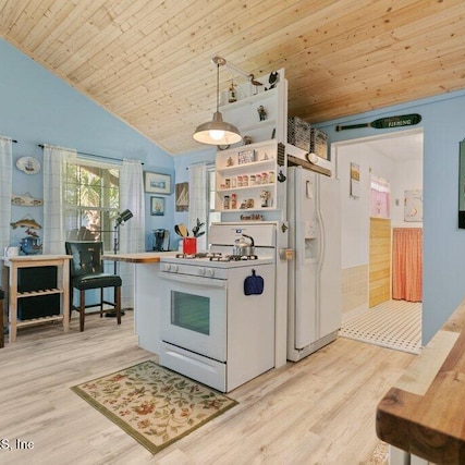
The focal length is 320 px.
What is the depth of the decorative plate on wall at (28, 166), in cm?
392.0
